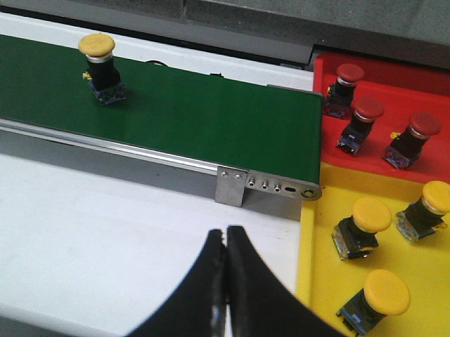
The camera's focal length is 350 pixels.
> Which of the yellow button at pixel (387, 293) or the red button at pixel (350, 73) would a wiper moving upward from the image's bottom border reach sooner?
the yellow button
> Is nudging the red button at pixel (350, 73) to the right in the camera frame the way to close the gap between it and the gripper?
no
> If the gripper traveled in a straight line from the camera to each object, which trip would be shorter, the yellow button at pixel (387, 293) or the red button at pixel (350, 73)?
the yellow button
